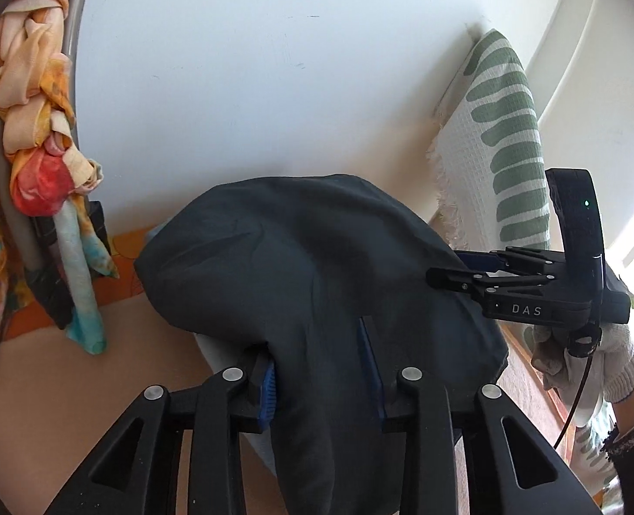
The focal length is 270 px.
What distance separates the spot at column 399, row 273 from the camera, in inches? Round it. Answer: 8 inches
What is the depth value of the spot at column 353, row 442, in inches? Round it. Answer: 5 inches
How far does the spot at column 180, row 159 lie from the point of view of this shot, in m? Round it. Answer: 0.21 meters
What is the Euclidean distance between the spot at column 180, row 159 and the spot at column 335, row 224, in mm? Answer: 156 millimeters
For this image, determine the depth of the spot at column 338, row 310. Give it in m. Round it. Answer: 0.18 meters
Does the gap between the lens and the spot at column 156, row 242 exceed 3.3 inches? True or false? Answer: true
